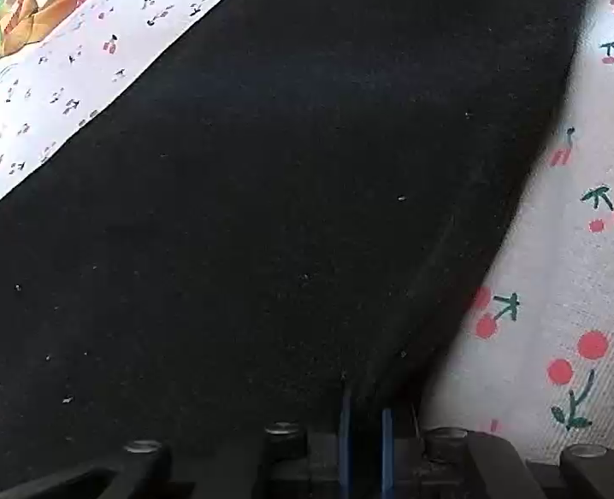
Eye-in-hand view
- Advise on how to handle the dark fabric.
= Pinch it firmly at a raised fold and lift slowly so that the patterned cloth underneath isn't picked up with it.
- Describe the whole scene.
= A large piece of dark fabric with a few specks of lint is spread across a white cloth with a red and green cherry print. At the bottom, a black gripper with blue-edged fingers is at a fold in the dark fabric. Part of something orange and yellow shows in the top left corner.
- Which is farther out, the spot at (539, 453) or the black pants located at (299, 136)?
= black pants located at (299, 136)
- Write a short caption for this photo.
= A gripper closes on a fold of black fabric lying over a white cloth printed with red cherries.
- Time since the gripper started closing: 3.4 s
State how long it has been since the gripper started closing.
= 3.4 seconds
